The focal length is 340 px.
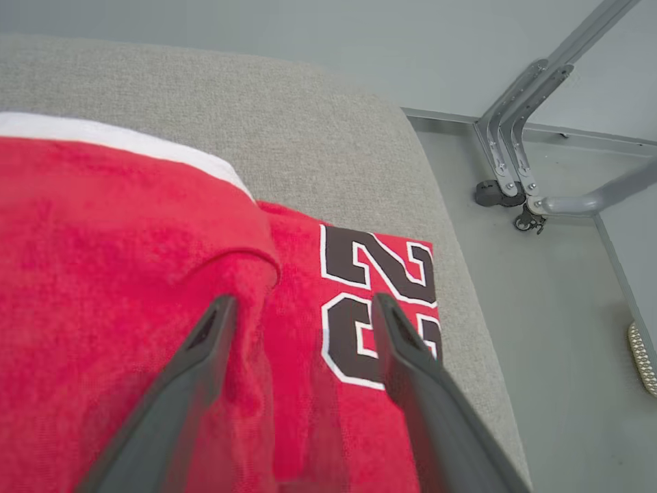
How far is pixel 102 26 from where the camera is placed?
47.6 cm

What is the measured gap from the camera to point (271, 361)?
125mm

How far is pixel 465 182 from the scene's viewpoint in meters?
0.80

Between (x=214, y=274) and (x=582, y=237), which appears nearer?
(x=214, y=274)

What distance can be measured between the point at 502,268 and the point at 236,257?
2.413 feet

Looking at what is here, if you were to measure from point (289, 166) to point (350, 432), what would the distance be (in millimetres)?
163

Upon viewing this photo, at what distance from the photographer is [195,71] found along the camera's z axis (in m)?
0.24

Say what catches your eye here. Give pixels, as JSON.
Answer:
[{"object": "red garment", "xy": [31, 274]}]

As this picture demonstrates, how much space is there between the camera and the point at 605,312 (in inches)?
30.26

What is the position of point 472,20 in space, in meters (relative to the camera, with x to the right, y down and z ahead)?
(0.233, -0.367, 0.594)

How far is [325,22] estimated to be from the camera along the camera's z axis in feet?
1.81

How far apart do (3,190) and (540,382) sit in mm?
778

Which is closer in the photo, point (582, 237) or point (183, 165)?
point (183, 165)

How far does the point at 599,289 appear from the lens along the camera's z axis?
79.3cm

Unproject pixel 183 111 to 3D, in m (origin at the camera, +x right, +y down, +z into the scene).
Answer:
(-0.092, -0.085, 0.214)

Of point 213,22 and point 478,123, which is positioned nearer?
point 213,22

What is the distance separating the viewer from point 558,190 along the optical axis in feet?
2.92

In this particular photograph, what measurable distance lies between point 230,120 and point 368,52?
0.48 metres
